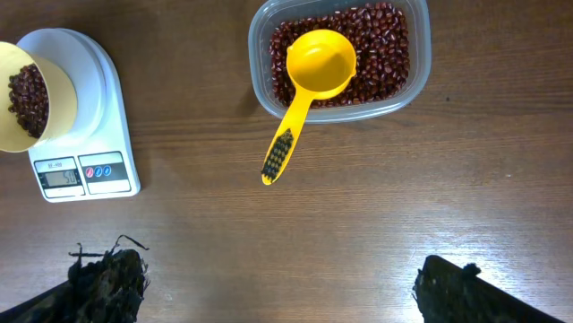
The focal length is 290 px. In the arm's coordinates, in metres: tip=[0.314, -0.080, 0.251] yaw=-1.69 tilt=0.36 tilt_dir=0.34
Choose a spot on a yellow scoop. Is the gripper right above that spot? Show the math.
Yellow scoop: pixel (318, 63)
Going straight down, the gripper lands at: (320, 168)
Offset right in the image ≈ -0.002 m
Offset up in the image ≈ 0.110 m
Image right, in the arm's axes = (cos(yaw), sin(yaw)) = (cos(-1.69), sin(-1.69)) = (-0.119, -0.993)
Image up, in the arm's axes = (-sin(yaw), cos(yaw)) = (0.993, -0.119)
Move = offset right · image right + offset up · image up = -0.002 · (-0.119, -0.993) + 0.110 · (0.993, -0.119) = (0.109, -0.011) m
New position = tip + move = (0.314, -0.080) + (0.109, -0.011) = (0.423, -0.091) m
Length of the move = √(0.109² + (-0.011)²) = 0.110 m
Lined up (within 0.02 m)? 0.110 ≥ 0.02, so no
